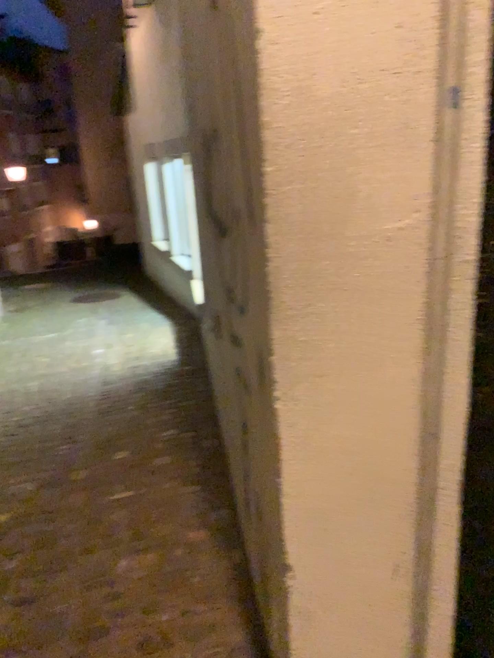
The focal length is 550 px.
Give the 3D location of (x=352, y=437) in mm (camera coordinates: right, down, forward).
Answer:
(180, 195, 928)

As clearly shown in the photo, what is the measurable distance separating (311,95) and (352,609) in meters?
0.91

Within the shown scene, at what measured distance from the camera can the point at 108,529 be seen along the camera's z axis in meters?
2.12

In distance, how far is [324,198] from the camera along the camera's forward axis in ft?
2.68

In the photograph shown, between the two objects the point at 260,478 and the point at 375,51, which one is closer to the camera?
the point at 375,51

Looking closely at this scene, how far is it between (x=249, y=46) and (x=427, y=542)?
864 mm

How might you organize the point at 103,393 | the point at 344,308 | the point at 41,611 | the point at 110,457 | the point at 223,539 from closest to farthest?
1. the point at 344,308
2. the point at 41,611
3. the point at 223,539
4. the point at 110,457
5. the point at 103,393

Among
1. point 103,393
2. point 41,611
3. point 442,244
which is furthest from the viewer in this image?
point 103,393

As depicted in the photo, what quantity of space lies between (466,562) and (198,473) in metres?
1.62

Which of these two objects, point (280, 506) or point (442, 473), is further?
point (280, 506)

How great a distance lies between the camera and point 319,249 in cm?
84

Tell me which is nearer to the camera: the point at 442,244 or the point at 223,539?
the point at 442,244

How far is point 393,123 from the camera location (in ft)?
2.53

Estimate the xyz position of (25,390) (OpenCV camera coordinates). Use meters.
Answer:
(-1.55, 0.49, 3.87)

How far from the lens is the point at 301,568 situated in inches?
40.3

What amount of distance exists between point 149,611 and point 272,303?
1260 mm

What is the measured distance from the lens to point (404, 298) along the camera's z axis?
84 centimetres

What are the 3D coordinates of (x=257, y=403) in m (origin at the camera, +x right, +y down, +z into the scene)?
(0.02, 0.14, 0.94)

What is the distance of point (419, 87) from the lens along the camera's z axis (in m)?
0.75

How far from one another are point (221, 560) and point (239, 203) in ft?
4.44

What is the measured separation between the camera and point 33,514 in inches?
90.2

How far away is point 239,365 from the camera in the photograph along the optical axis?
1.16 metres

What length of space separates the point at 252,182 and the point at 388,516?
0.62m
